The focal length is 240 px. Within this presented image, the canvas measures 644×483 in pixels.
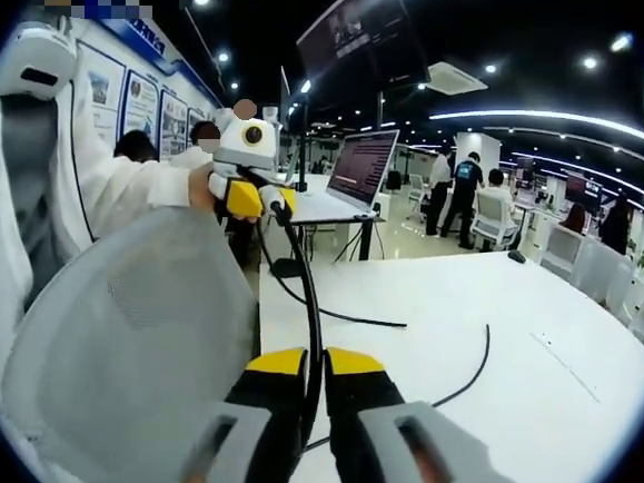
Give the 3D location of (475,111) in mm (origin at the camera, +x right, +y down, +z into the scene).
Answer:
(3150, -2672, 3496)

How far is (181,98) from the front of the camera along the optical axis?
2178mm

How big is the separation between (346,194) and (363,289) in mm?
335

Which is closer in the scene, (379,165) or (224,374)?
(224,374)

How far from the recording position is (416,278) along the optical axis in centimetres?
60.2

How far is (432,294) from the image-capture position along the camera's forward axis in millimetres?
529

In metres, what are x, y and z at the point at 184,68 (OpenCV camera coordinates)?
(-1.739, -2.208, 1.968)

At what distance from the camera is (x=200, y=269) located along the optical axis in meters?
0.328

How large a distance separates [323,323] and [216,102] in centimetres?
473.1

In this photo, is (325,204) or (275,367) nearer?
(275,367)

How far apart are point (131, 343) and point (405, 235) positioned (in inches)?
147.24

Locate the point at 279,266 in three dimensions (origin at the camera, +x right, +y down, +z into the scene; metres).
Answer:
(-0.107, 0.063, 0.586)

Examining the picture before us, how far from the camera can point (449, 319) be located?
43.1cm

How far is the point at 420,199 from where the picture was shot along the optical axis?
416.0 cm

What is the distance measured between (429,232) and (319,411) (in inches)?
154.92

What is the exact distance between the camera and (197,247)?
0.335 meters

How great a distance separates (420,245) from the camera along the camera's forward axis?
3.147 meters

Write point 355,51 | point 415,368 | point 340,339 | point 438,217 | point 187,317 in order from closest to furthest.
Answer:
1. point 187,317
2. point 415,368
3. point 340,339
4. point 355,51
5. point 438,217

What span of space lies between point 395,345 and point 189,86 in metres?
3.569

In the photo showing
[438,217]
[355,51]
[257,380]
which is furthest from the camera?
[438,217]

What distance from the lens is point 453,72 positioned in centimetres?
209.7

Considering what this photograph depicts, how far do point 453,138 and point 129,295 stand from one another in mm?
6509

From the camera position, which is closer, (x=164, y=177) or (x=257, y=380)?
(x=257, y=380)
